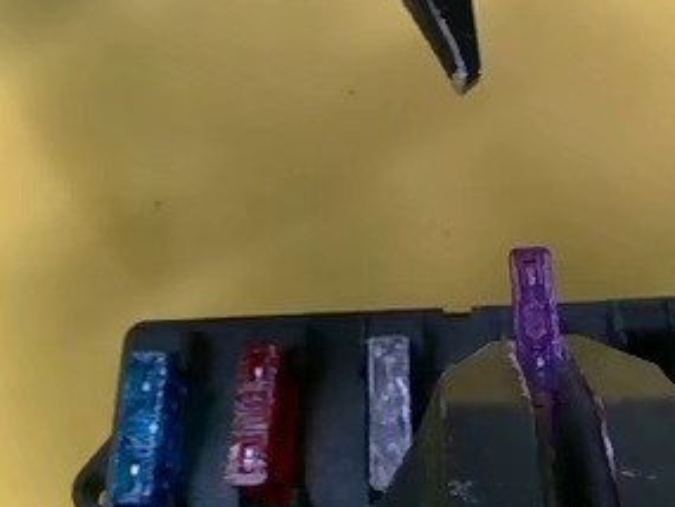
**Question:** The purple fuse seen at (531,302) — depth?
**Answer:** Maybe 10.4cm.

**Question:** The surface at (264,453) — depth?
**Answer:** Maybe 11.4cm.

**Question:** The surface at (382,356) — depth?
**Answer:** Maybe 11.9cm.

**Question:** The surface at (631,434) — depth?
**Answer:** Maybe 7.1cm.

**Question:** The surface at (477,167) — depth?
**Answer:** Maybe 16.7cm.

**Question:** The surface at (543,157) — depth?
**Answer:** Maybe 16.6cm.

**Question:** how about the surface at (93,138), is it farther than 30cm from the camera
**Answer:** no

